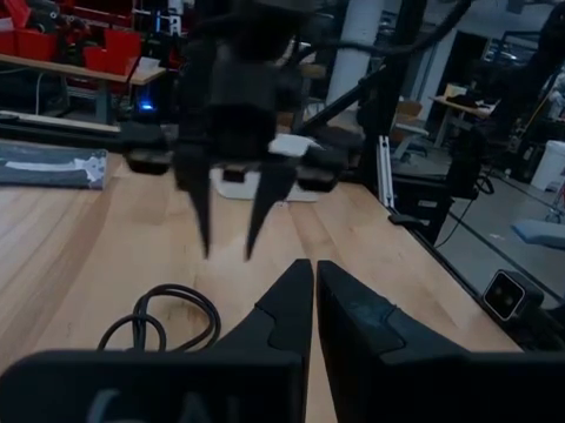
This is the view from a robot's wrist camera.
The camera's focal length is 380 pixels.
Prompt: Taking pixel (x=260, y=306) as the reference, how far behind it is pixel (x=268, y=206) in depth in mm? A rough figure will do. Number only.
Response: 247

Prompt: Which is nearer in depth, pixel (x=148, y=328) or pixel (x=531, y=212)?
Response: pixel (x=148, y=328)

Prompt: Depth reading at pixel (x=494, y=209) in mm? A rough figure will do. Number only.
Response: 3687

